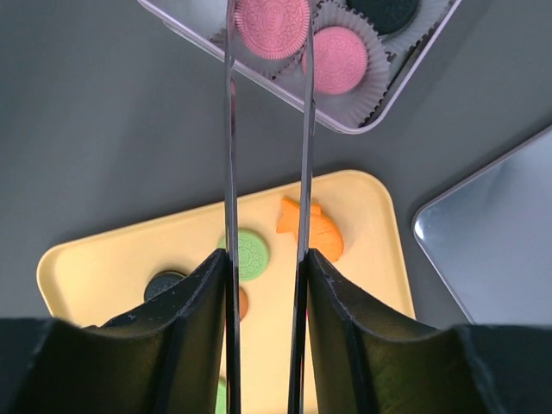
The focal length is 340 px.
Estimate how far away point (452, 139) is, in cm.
26.0
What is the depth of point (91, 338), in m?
0.039
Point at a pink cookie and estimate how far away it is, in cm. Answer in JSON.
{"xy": [272, 26], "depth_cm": 16.2}
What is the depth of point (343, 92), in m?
0.246
